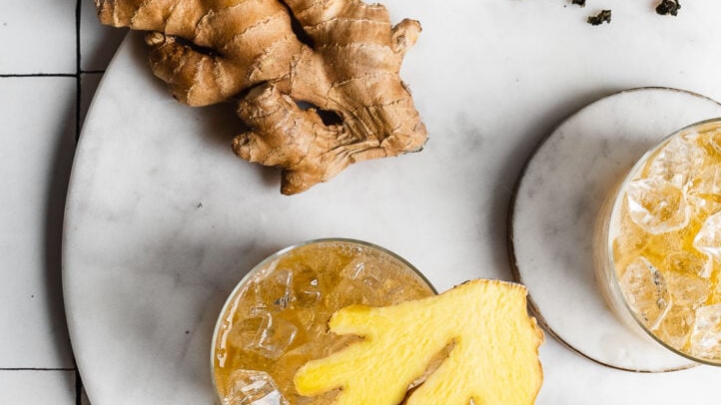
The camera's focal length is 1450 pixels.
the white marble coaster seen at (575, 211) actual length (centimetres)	8.9
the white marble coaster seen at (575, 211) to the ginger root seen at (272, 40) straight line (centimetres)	12.0
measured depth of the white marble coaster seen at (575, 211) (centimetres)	50.2
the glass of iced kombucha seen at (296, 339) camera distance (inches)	18.5
